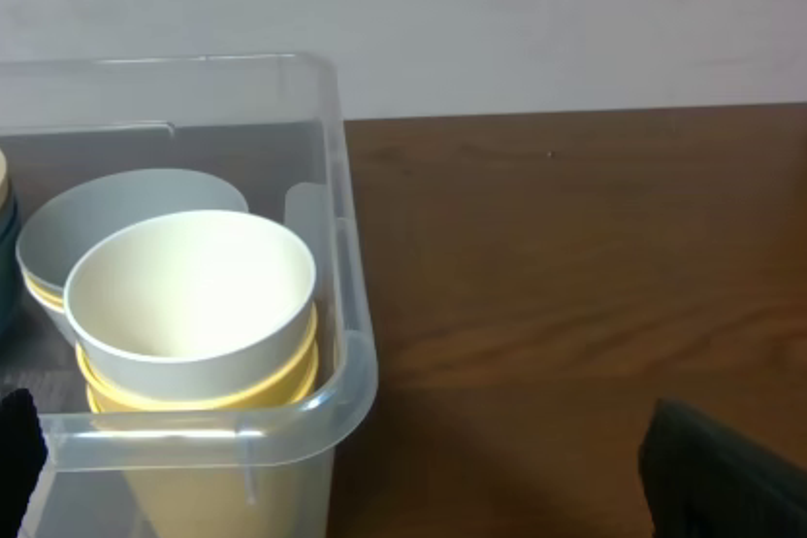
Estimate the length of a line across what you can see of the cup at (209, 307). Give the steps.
Actual span ~ 7.2 cm
Edges: (64, 307), (311, 307)
Span in pixels = 311 - 64 = 247 px
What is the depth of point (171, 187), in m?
0.381
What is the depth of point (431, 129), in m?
0.602
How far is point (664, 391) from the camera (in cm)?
32.2
